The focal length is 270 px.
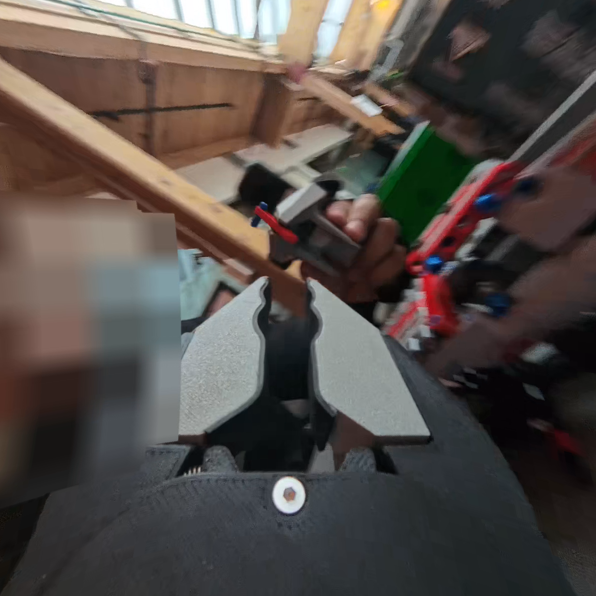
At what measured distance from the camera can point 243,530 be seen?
1.72 inches

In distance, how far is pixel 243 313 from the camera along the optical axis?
0.104 m

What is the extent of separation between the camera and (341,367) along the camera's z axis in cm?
8.2

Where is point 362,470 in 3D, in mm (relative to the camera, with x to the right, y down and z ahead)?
(13, 36, 56)

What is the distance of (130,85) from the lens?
2827 millimetres

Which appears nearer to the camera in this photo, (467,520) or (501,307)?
(467,520)

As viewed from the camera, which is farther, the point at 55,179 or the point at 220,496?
the point at 55,179

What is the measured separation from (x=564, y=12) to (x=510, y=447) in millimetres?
210

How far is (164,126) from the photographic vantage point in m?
3.522

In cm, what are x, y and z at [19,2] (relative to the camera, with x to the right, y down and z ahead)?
(-185.7, -196.7, 182.0)

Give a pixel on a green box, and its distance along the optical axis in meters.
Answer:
[417,188], 0.311 meters

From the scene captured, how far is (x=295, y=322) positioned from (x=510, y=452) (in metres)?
0.348

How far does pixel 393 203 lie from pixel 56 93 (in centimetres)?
334.6

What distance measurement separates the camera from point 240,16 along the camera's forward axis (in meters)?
4.822

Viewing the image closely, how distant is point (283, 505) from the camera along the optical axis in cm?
5.0

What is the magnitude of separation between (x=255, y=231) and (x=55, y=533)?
1221 millimetres

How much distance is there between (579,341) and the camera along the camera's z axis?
9.6cm

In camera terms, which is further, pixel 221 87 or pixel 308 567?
pixel 221 87
